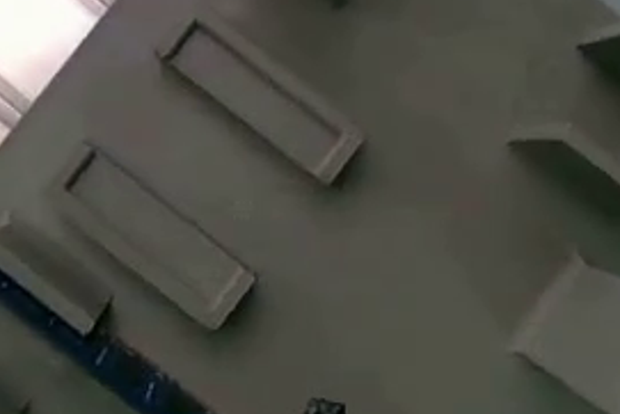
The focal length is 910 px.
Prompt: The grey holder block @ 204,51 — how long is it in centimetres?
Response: 5.5 cm.

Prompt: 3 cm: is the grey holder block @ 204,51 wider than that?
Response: No.

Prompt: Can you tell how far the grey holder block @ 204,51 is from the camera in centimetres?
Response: 23.7 cm.

